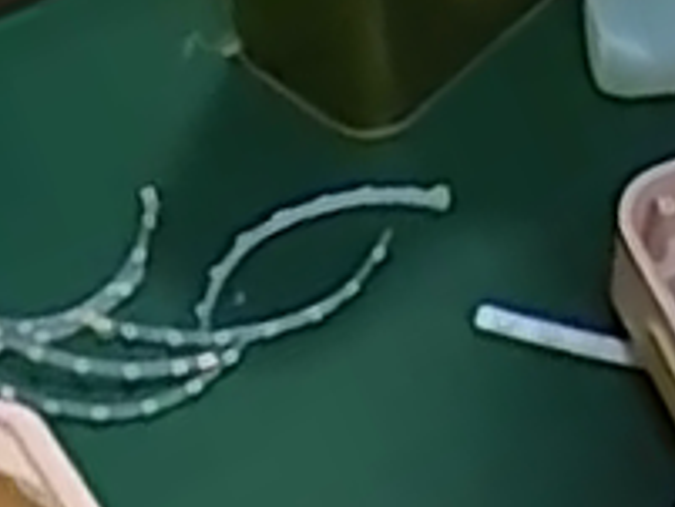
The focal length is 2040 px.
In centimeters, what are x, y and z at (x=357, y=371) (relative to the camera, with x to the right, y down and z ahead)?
(0.5, 3.0, 52.8)

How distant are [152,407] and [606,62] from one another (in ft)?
0.510

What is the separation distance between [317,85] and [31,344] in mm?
110

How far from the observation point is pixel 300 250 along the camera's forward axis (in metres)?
0.546

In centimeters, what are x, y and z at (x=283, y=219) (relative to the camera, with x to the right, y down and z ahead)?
(-1.4, -0.9, 55.0)

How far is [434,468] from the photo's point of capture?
1.714ft

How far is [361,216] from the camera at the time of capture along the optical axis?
0.547 metres

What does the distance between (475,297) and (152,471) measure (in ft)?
0.308

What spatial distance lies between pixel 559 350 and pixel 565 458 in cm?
2.8

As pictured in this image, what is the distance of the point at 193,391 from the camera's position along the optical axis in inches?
20.66

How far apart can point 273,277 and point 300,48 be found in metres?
0.068

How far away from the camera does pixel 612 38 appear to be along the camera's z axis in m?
0.557

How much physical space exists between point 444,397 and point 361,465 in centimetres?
2.8

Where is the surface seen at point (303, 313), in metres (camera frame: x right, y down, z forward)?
(-0.008, 0.016, 0.528)

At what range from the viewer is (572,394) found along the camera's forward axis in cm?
52.2

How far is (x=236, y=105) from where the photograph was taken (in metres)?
0.577

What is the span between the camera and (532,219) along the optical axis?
542 millimetres

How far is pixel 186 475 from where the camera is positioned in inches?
20.53
